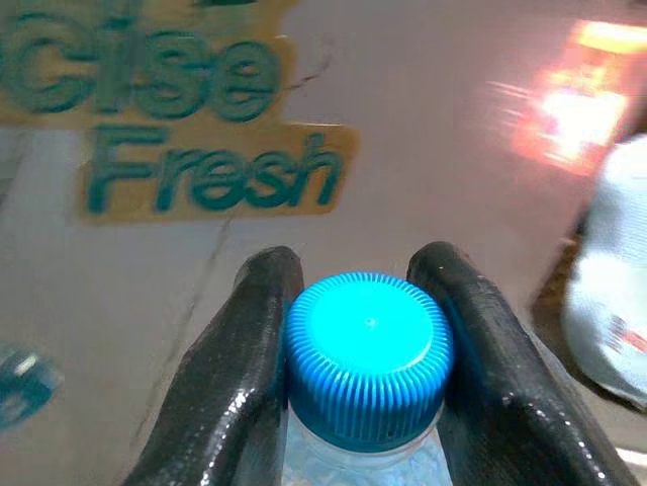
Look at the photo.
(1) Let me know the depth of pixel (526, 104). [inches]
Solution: Close to 9.4 inches.
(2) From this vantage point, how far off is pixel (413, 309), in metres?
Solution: Its depth is about 0.075 metres.
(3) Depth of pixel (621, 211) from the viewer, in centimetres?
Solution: About 31.1 centimetres.
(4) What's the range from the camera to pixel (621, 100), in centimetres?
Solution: Maybe 25.7 centimetres.
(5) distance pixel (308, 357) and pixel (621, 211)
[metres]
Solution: Looks like 0.339 metres.
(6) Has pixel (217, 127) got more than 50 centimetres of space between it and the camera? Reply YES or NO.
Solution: NO.
